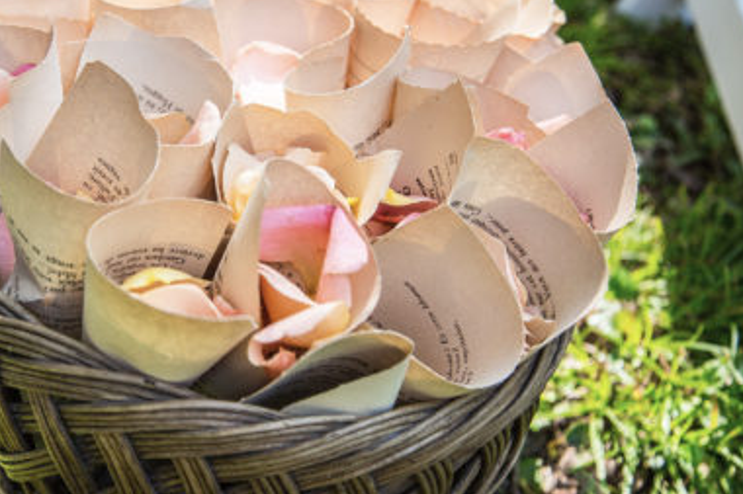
The true width of the cream paper cone at (73, 188) is 68 millimetres.
The woven basket rim at (184, 393) sits 686 millimetres from the camera.
